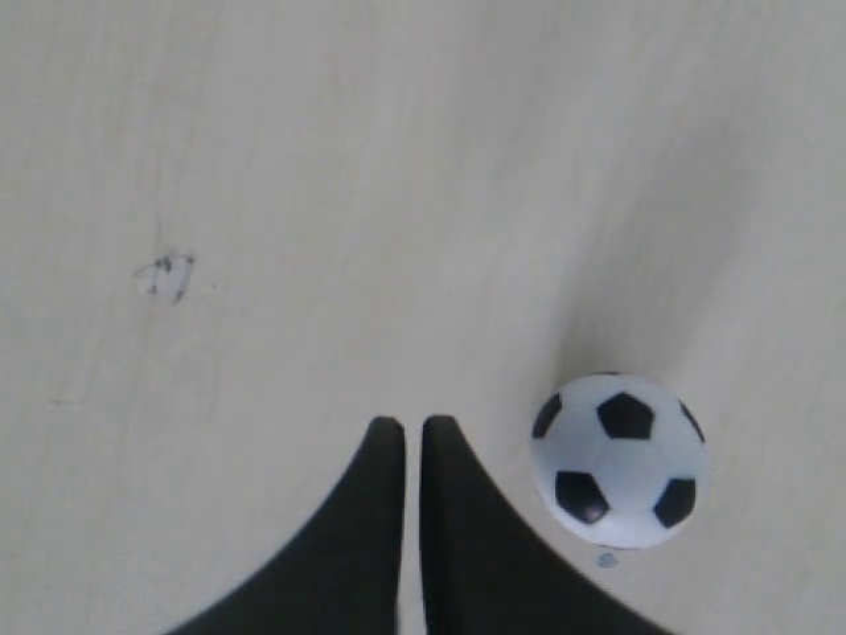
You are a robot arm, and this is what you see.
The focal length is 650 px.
how wide is the soccer ball, more than 80 millimeters? Answer: No.
